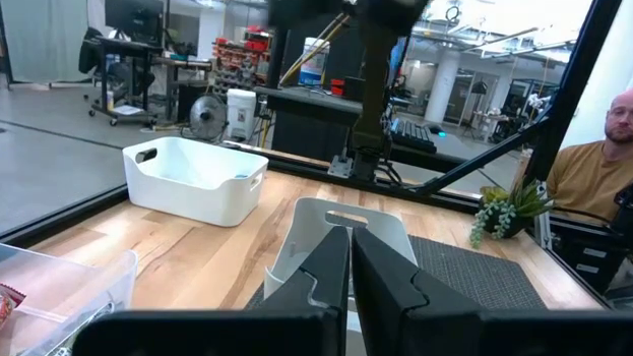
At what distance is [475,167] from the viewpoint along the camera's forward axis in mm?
775

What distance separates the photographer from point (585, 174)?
1404 mm

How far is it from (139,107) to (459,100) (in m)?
3.72

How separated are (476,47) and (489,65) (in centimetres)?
25.7

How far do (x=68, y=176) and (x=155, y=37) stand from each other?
77.21 inches

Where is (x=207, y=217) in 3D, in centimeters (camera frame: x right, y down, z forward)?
(-16.8, 6.1, 51.0)

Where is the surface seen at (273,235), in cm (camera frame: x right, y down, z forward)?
(-6.7, 9.1, 51.9)

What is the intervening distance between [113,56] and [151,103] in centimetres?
59.6

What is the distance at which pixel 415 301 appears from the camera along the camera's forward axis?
0.195 feet

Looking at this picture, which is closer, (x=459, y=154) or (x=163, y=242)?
(x=163, y=242)

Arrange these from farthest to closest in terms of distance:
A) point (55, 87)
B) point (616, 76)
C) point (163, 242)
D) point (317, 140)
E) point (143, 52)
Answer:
point (55, 87) > point (143, 52) > point (616, 76) > point (317, 140) > point (163, 242)

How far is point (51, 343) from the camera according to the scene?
8.16 inches

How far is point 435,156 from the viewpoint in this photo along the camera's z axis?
105.8 cm

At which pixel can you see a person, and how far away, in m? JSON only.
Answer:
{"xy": [602, 164], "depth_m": 1.364}

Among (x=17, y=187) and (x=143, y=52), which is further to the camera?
(x=143, y=52)

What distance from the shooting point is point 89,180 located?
232.1 centimetres

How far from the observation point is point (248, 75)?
3698mm

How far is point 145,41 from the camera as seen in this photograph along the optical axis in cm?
356.4
